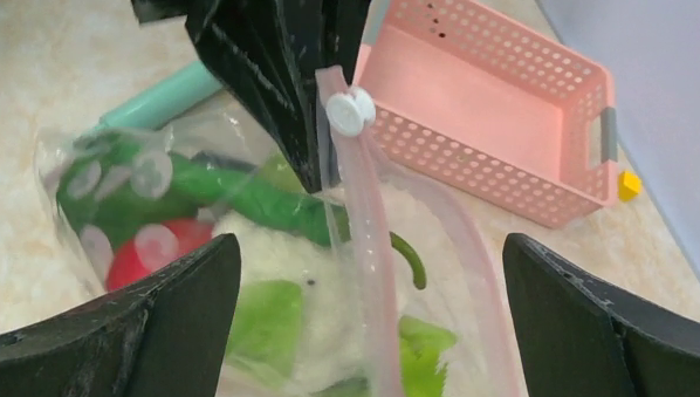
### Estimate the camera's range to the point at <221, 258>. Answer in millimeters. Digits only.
133

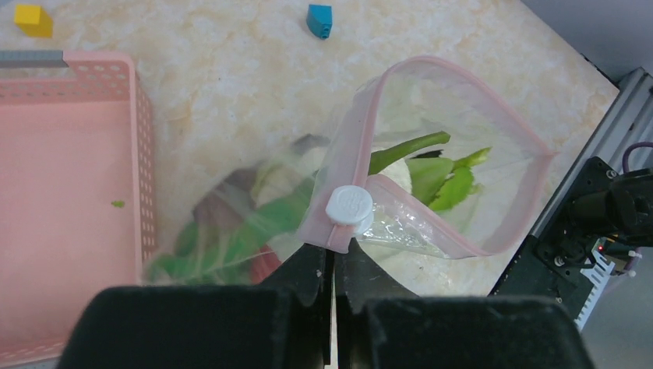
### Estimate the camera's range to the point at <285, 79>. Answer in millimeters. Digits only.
463

